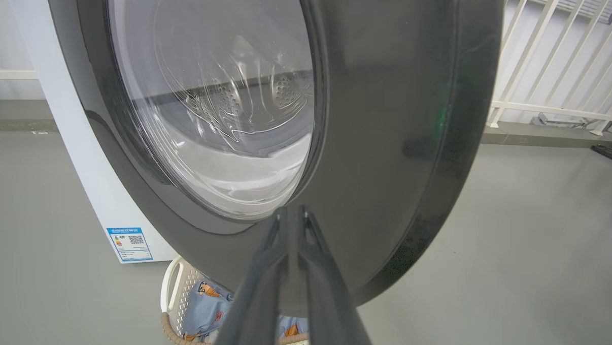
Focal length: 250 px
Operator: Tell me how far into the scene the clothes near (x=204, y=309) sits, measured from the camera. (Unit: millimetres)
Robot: 412
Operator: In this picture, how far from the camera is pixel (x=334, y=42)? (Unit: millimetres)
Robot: 119
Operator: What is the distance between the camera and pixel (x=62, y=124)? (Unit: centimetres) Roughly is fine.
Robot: 36
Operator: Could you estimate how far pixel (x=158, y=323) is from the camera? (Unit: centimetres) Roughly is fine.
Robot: 47
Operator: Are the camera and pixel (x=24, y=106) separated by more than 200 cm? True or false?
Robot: false
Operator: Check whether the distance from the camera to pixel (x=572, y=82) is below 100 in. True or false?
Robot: true
